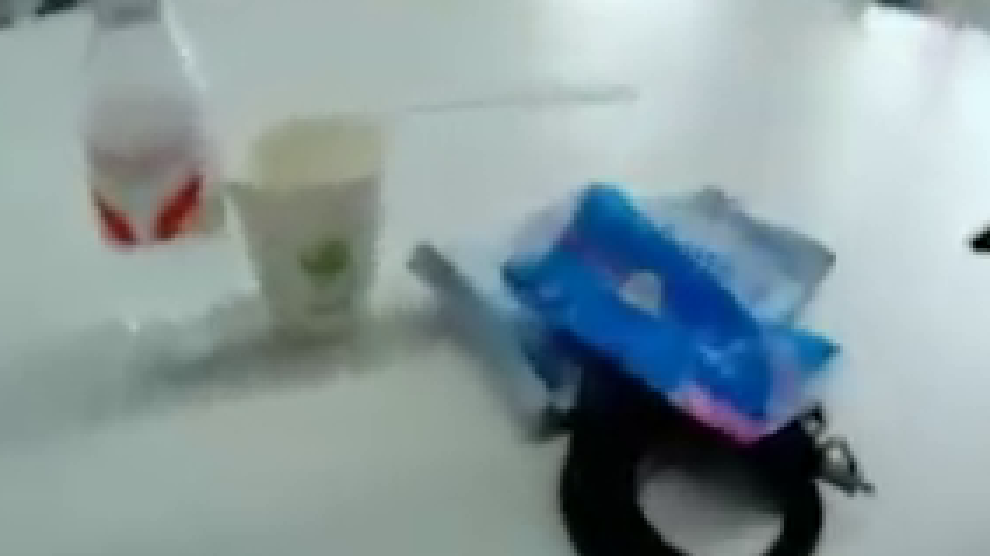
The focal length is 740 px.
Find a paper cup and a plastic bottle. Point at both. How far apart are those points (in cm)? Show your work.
Paper cup: pixel (306, 197), depth: about 28.1 cm
Plastic bottle: pixel (148, 145), depth: about 25.3 cm
Offset in the image plane: about 5.8 cm
Depth offset = 28.1 - 25.3 = 2.8 cm
Distance = sqrt(offset in the image plane^2 + depth offset^2) = sqrt(5.8^2 + 2.8^2) = 6.4 cm
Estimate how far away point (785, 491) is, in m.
0.26
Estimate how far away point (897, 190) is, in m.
0.49
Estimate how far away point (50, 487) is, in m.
0.27
